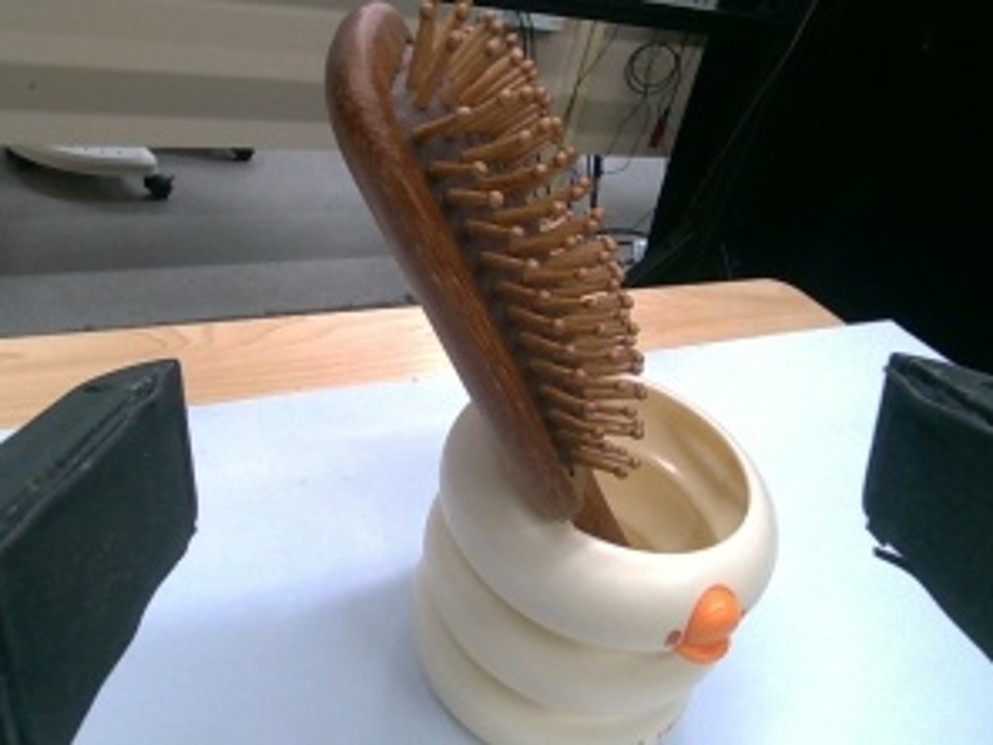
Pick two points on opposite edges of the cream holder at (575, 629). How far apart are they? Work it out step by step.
Physical size ≈ 10.4 cm
Opposite edges: (421, 563), (769, 563)
Apparent size = 769 - 421 = 348 px
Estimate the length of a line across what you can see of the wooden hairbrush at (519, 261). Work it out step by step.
Physical size ≈ 4.1 cm
Opposite edges: (424, 309), (598, 222)
Apparent size = sqrt((598 - 424)^2 + (309 - 222)^2) = 195 px
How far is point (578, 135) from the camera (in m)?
1.616
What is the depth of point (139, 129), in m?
1.259
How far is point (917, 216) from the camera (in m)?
1.284
